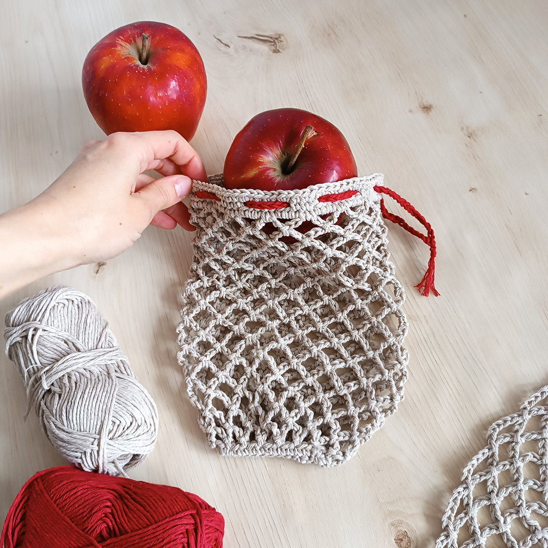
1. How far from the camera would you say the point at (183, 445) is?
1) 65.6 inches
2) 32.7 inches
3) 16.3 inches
3
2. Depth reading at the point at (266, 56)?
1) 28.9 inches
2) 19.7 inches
2
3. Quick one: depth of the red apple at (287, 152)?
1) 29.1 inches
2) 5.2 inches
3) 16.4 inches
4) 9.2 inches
3
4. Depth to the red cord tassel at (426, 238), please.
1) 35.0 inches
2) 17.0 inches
2
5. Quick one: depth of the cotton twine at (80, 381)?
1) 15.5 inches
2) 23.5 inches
1
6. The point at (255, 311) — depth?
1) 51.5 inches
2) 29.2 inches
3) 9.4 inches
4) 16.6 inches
4
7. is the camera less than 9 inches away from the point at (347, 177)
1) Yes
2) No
2
